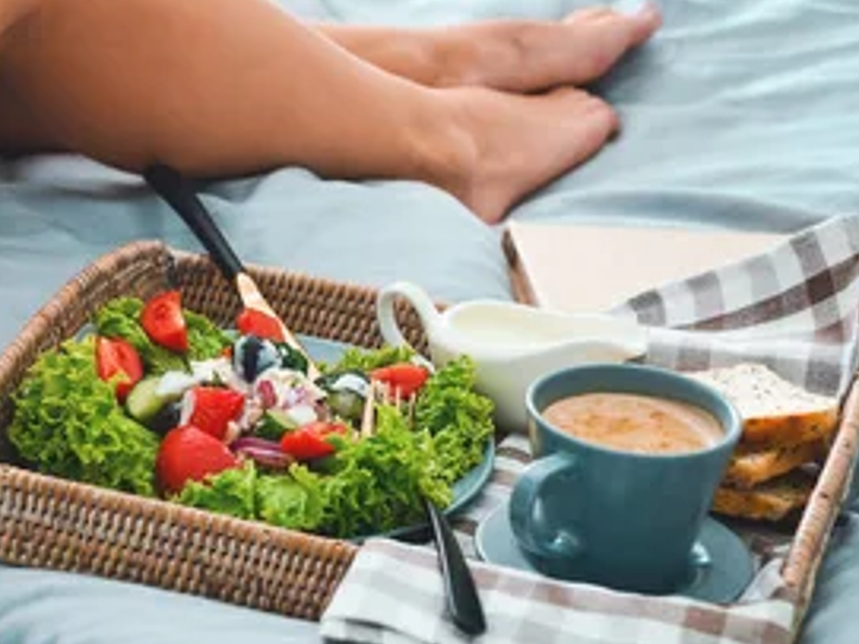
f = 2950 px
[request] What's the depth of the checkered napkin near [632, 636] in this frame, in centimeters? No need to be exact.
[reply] About 121 cm
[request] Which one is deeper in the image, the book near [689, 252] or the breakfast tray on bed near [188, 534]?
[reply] The book
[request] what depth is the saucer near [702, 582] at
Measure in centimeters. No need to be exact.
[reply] About 126 cm
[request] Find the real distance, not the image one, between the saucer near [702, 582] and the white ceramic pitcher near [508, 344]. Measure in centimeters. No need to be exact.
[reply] About 19 cm
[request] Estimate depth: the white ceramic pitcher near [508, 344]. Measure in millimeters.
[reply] About 1406 mm
